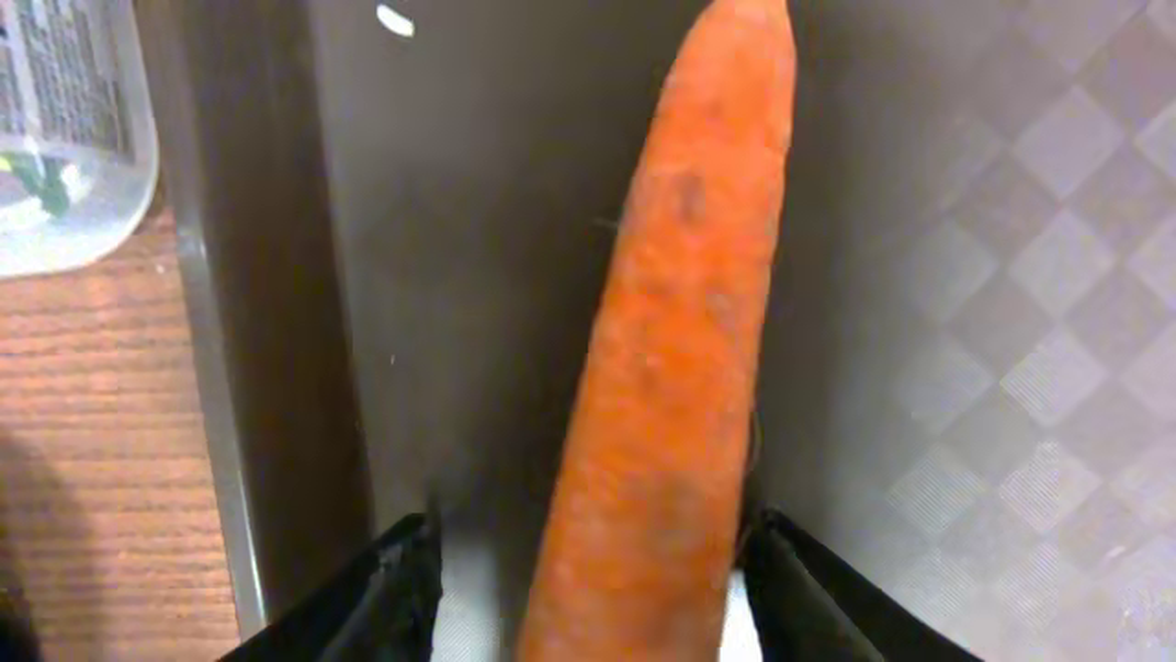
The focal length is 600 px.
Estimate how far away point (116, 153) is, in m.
0.076
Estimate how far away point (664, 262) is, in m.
0.073
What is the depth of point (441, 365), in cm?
9.3
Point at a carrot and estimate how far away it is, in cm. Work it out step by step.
Position in the image: (644, 521)
Endpoints: (598, 319), (757, 351)
Apparent size = sqrt((757 - 598)**2 + (351 - 319)**2) = 162 px
Physical size ~ 2.0 cm
Depth = focal length * physical size / apparent size = 600 * 2.0 / 162 = 7.4 cm
